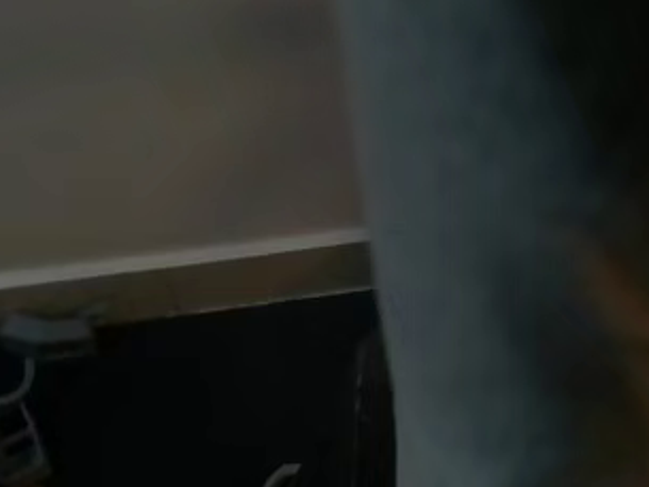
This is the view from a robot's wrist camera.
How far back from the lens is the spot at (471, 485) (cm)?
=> 7.8 centimeters
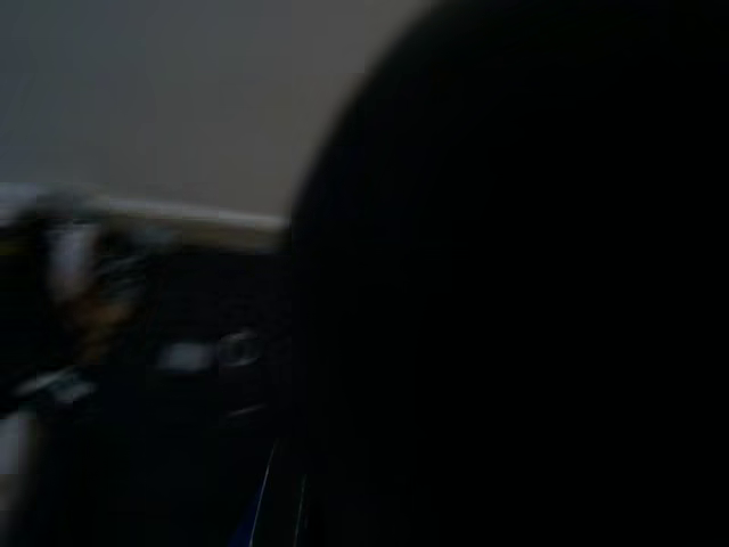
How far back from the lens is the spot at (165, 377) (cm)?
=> 70.1 centimeters
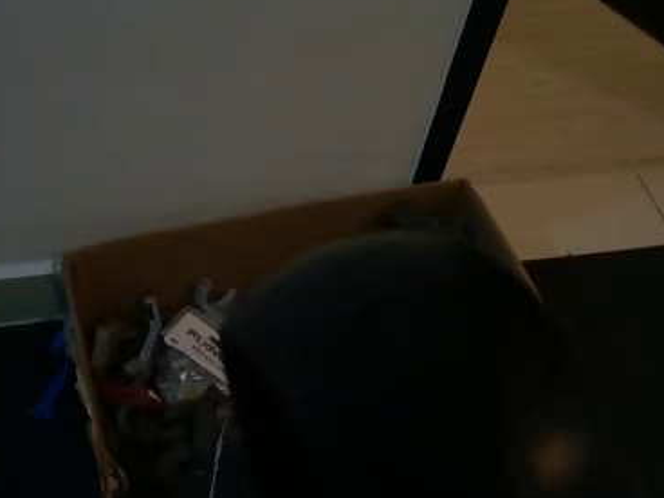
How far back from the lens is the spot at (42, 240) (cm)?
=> 64.2 centimeters
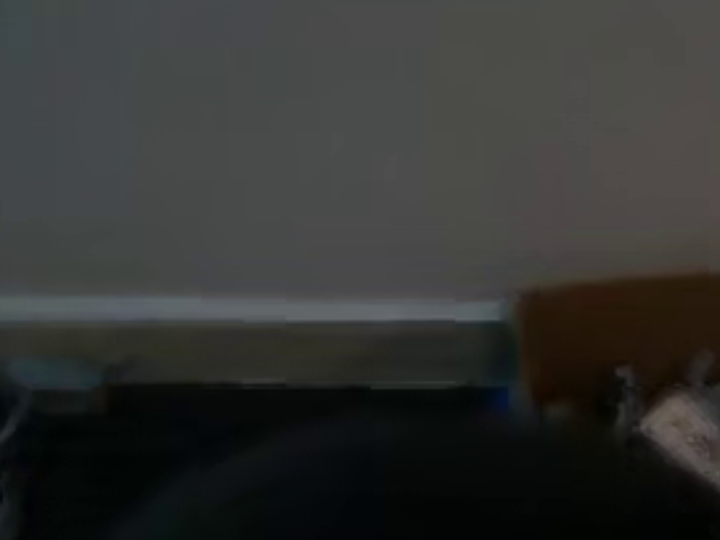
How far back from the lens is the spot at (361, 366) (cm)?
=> 79.0 centimeters
